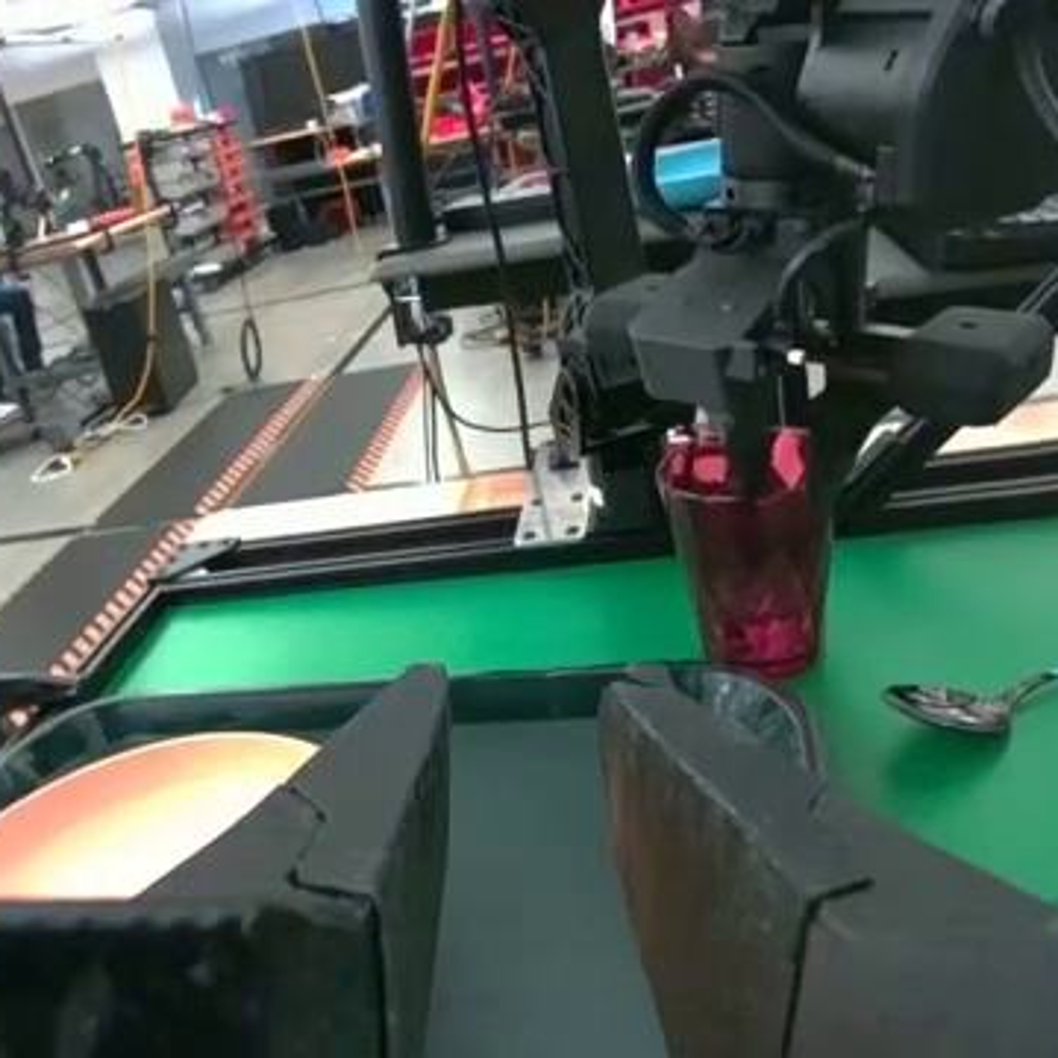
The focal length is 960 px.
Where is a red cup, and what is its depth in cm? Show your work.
Pixel: (753, 539)
Edges: (688, 570), (830, 532)
Span in pixels = sqrt((830 - 688)**2 + (570 - 532)**2) = 147 px
True span ~ 6.8 cm
Depth = focal length * true span / span in pixels = 960 * 6.8 / 147 = 44.4 cm
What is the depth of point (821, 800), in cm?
7.2
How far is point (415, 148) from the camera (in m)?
0.99
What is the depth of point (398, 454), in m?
3.09
